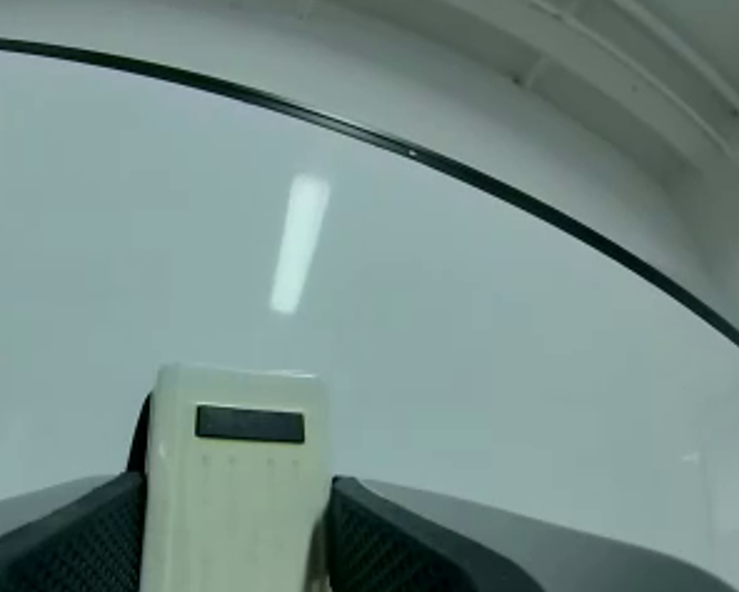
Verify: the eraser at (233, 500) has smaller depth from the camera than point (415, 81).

yes

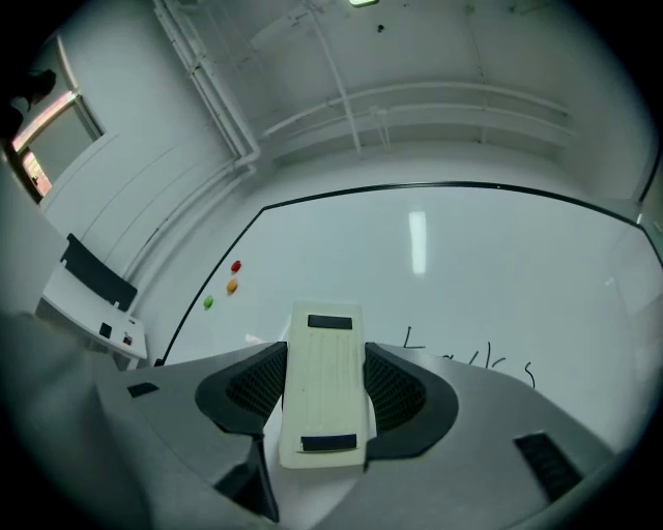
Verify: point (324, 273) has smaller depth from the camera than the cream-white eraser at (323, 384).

no

